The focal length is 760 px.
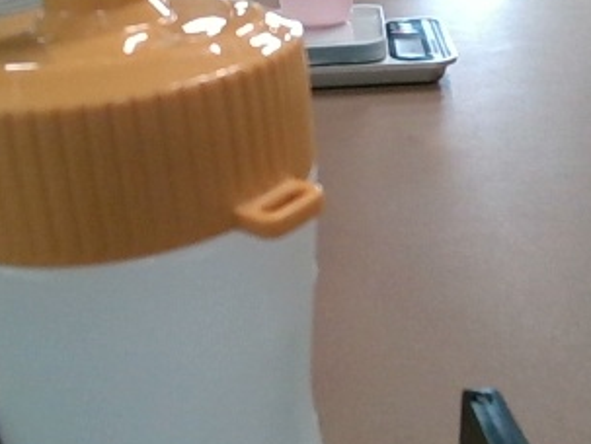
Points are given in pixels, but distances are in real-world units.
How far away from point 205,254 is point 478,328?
0.226 m

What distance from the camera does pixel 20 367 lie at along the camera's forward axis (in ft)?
0.320

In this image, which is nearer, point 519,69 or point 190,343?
point 190,343

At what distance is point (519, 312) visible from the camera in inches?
11.99

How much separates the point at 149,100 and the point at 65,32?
0.017 meters

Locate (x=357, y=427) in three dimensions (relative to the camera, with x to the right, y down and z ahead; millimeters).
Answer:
(20, 66, 256)

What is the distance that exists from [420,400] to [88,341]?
0.624 ft

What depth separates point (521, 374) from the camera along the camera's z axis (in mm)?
272

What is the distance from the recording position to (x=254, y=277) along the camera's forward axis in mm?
96

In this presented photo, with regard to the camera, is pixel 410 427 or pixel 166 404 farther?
pixel 410 427

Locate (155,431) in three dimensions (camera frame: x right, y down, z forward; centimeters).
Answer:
(-1.8, 2.7, 10.1)

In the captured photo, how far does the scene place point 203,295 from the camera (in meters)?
0.093

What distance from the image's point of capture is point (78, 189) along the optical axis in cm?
8.2

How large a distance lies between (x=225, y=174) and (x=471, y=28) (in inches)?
26.57

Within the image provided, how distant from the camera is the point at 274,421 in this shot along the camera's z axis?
11.2 cm

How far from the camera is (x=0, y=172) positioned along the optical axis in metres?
0.082

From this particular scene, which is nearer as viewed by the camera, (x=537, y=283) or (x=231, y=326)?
(x=231, y=326)

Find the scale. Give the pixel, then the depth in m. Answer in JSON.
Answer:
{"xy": [393, 49], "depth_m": 0.589}
